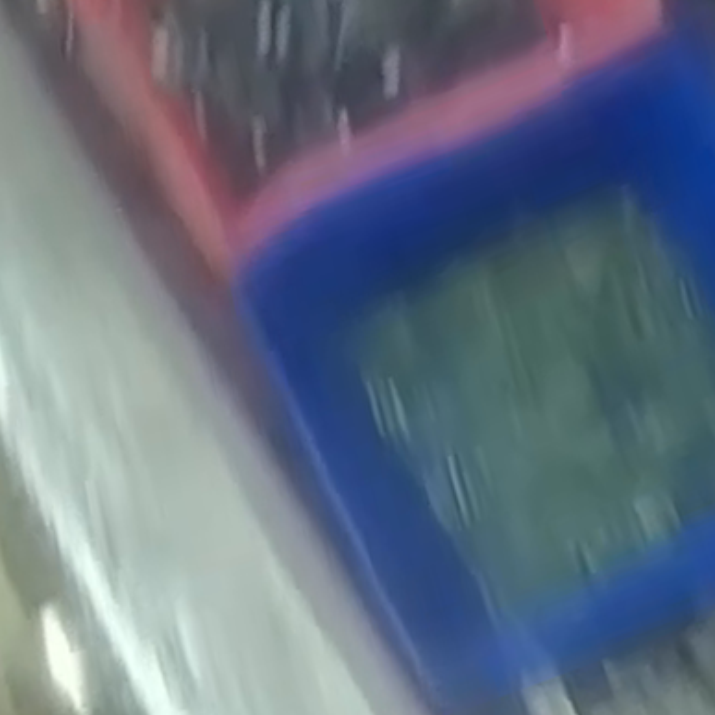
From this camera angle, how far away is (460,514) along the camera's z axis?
38.1 cm

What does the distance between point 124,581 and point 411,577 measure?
0.267 feet

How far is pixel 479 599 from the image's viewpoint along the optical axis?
36.4cm

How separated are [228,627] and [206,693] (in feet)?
0.046

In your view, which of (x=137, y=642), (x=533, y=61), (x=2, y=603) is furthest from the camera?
(x=2, y=603)

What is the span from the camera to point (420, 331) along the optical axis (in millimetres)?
397

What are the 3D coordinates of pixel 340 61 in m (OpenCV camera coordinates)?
(-0.005, -0.084, 0.399)

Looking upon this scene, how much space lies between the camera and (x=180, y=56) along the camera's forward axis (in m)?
0.402

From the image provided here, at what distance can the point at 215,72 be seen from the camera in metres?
0.402

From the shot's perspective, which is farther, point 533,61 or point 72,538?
point 533,61

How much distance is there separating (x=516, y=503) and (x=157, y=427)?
0.325ft

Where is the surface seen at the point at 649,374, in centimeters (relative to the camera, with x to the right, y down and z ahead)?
(7.9, 0.4, 39.2)

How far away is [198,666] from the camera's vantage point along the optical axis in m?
0.315

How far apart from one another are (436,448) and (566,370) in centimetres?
4.1

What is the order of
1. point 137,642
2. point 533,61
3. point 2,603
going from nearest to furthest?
point 137,642
point 533,61
point 2,603

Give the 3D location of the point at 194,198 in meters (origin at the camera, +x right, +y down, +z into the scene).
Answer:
(-0.047, -0.045, 0.407)

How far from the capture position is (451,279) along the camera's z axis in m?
0.395

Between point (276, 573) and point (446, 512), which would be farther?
point (446, 512)

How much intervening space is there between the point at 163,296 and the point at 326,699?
4.38 inches

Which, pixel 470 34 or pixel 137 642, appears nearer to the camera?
pixel 137 642

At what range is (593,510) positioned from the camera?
0.375 metres

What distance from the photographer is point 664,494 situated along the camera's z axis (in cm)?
37.6

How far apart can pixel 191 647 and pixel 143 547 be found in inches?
0.95
